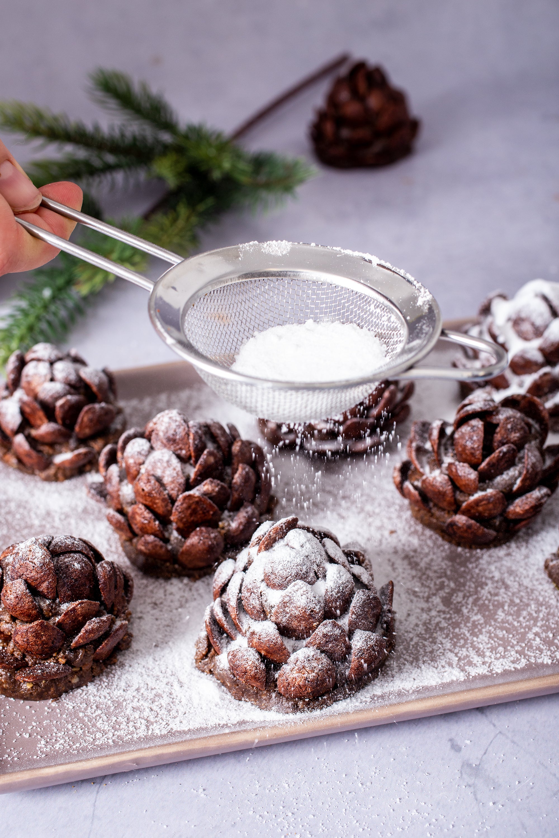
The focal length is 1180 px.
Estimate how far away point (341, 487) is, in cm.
39.6
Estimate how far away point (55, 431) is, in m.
0.387
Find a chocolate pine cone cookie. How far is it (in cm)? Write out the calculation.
Position in the image: (296, 620)
Edge pixels: (195, 660), (390, 581)
Apparent size = √((390 - 195)² + (660 - 581)²) = 210 px
Actual size ≈ 5.7 cm
Distance = focal length · actual size / apparent size = 1180 · 5.7 / 210 = 32.0 cm
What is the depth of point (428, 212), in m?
0.615
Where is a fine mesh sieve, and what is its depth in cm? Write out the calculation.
Position in the image: (276, 299)
Edge pixels: (18, 219), (504, 363)
Apparent size = √((504 - 18)² + (363 - 219)²) = 507 px
Actual size ≈ 14.8 cm
Distance = focal length · actual size / apparent size = 1180 · 14.8 / 507 = 34.4 cm
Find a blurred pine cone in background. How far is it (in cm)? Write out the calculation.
Position in the image: (364, 121)
Edge pixels: (329, 165), (390, 85)
Apparent size = √((390 - 329)² + (165 - 85)²) = 101 px
Actual size ≈ 5.4 cm
Distance = focal length · actual size / apparent size = 1180 · 5.4 / 101 = 63.1 cm
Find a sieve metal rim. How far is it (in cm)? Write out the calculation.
Position in the image: (309, 265)
Edge pixels: (153, 290), (440, 315)
Apparent size = √((440 - 153)² + (315 - 290)²) = 288 px
Actual size ≈ 8.3 cm
Distance = focal length · actual size / apparent size = 1180 · 8.3 / 288 = 34.0 cm
